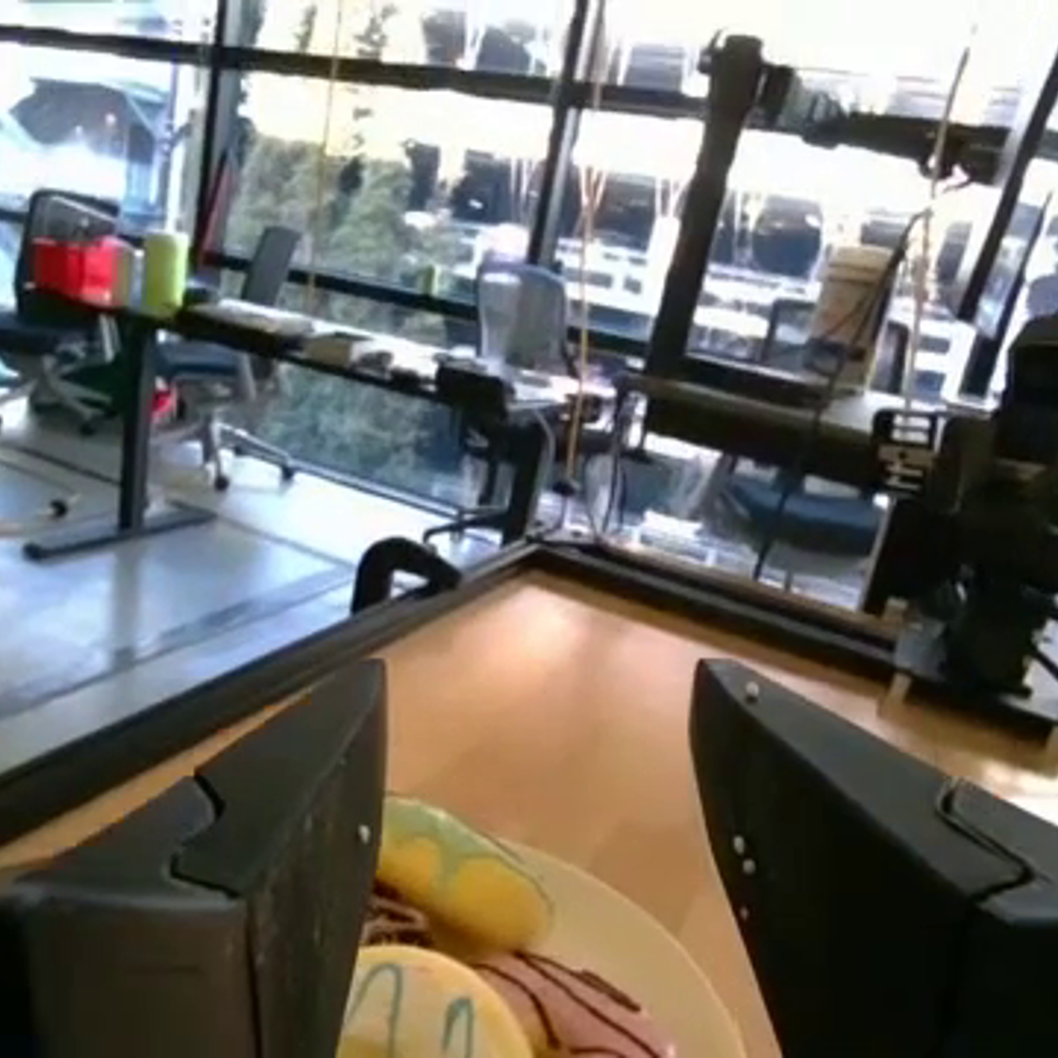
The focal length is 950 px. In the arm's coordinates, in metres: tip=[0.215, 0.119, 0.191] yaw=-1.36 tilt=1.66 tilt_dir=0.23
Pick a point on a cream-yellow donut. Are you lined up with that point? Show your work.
Cream-yellow donut: at (439, 865)
Where the gripper would land if lowered straight down: below the image
Gap right in the image: about 0.009 m
Gap up in the image: about 0.173 m
Image right, in the arm's axes = (cos(yaw), sin(yaw)) = (cos(-1.36), sin(-1.36)) = (0.209, -0.978)
Image up, in the arm's axes = (-sin(yaw), cos(yaw)) = (0.978, 0.209)
Move = gap right * image right + gap up * image up = 0.009 * (0.209, -0.978) + 0.173 * (0.978, 0.209) = (0.171, 0.027) m
New position = tip + move = (0.215, 0.119) + (0.171, 0.027) = (0.386, 0.146) m
Distance to move = sqrt(0.171^2 + 0.027^2) = 0.173 m
Lined up (within 0.02 m)? 0.173 >= 0.02, so no
